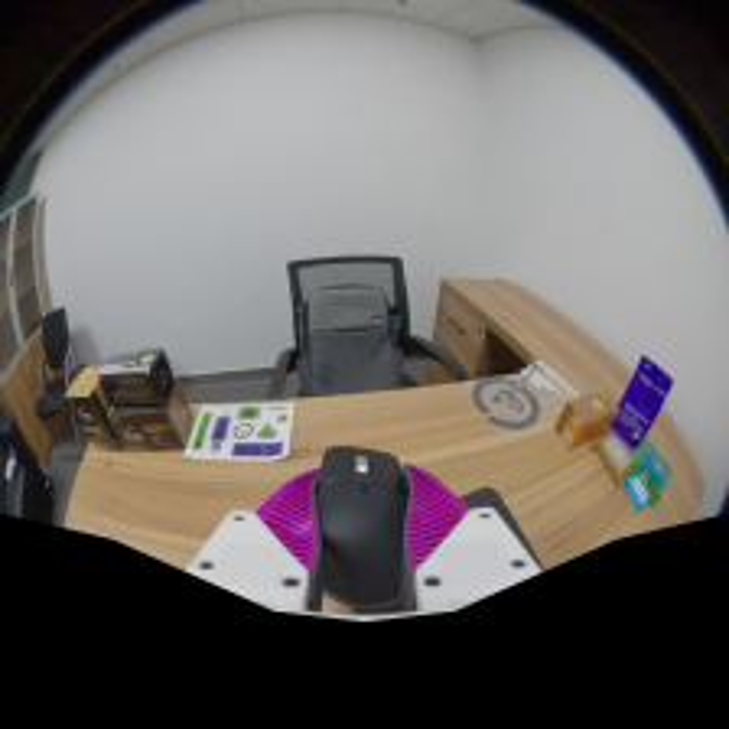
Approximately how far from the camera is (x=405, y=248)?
1.517 metres

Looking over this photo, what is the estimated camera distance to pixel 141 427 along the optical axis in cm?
36.4

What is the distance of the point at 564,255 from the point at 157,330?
2.289m

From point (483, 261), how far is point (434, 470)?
5.206 ft

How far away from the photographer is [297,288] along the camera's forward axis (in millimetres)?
932

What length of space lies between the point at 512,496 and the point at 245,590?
44.1 cm

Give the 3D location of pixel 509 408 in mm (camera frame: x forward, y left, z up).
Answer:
(542, -304, -95)

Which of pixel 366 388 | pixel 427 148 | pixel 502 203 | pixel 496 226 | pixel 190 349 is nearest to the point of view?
pixel 366 388

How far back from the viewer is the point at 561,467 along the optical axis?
1.331ft

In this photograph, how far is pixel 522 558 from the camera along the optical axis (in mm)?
63

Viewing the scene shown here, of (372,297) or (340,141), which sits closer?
(372,297)

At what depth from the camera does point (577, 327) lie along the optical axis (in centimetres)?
93.9

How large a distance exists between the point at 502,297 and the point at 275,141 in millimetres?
1356

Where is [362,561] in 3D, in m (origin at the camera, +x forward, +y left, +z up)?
(0.102, 0.001, -0.086)

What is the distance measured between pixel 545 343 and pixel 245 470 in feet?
2.971

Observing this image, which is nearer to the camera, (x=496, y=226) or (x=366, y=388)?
(x=366, y=388)

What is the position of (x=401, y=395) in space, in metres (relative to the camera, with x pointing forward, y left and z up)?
(0.578, -0.075, -0.066)

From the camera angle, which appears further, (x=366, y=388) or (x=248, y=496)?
(x=366, y=388)

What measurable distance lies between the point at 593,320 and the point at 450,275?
3.119 feet

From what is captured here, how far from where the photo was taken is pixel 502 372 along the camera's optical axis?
109.4 cm

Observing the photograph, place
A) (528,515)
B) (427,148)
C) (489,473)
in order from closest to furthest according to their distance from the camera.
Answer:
1. (528,515)
2. (489,473)
3. (427,148)

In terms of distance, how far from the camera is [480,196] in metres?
1.391

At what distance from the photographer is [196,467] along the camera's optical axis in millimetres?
393
